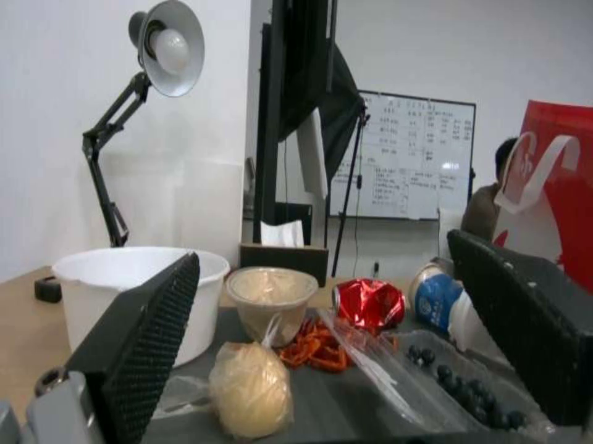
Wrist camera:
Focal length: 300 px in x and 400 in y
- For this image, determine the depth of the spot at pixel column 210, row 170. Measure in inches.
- Estimated at 29.1 in.
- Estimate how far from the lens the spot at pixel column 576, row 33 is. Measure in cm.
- It's 299.3 cm away.
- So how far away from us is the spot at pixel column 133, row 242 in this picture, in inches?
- It's about 30.3 in away.
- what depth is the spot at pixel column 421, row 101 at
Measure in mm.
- The camera is 2777 mm from the spot at pixel column 421, row 101.
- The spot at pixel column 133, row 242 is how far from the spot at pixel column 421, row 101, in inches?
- About 106.6 in apart.
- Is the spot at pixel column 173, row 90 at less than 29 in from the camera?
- Yep
